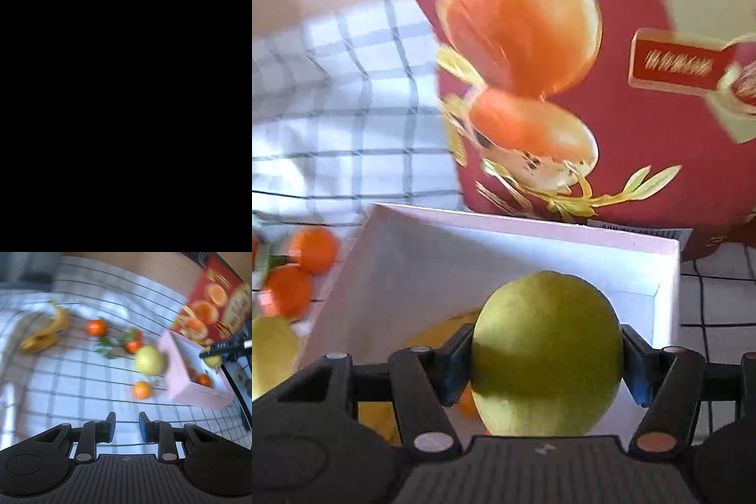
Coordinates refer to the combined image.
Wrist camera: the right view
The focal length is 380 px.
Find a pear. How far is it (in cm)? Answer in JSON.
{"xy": [546, 354], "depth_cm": 10.0}
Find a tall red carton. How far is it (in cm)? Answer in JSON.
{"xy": [717, 52], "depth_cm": 13.4}
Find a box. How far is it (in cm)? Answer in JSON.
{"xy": [419, 266], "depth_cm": 25.0}
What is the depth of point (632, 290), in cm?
22.9
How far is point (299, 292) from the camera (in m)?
0.243
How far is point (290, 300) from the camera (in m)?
0.236
